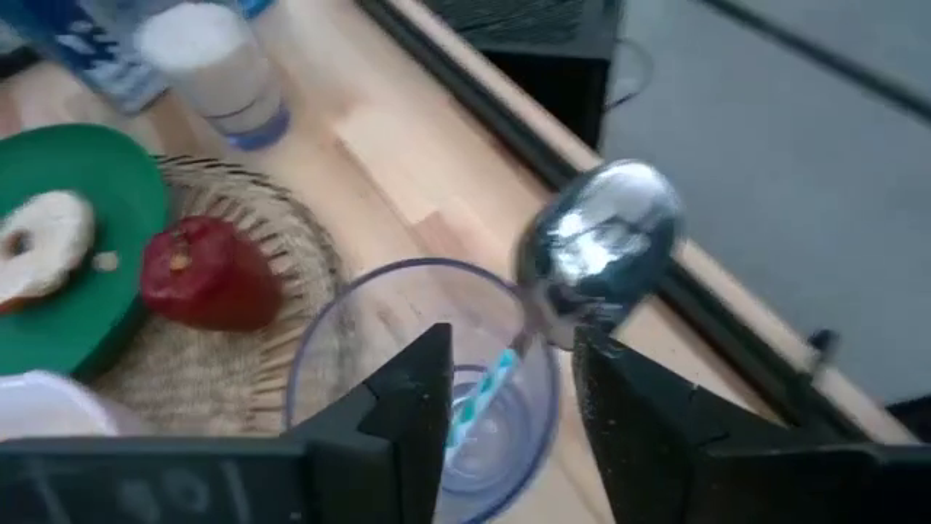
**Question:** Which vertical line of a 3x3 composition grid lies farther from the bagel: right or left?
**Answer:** right

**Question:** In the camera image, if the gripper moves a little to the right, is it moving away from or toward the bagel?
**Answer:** away from

